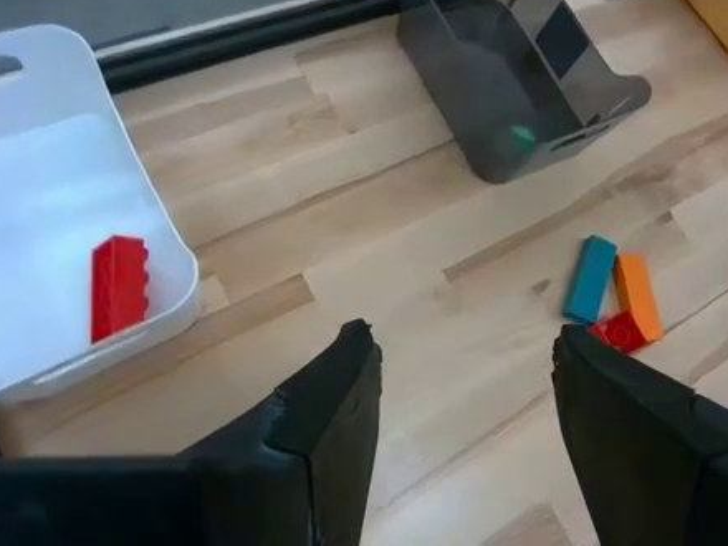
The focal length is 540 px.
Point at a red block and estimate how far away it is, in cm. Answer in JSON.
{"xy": [119, 257], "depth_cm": 32.4}
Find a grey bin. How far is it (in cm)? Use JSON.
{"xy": [531, 96], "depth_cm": 48.9}
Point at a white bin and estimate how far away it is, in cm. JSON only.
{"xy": [15, 176], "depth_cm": 36.0}
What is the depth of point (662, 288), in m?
0.454
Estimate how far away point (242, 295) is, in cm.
37.3
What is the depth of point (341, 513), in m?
0.074
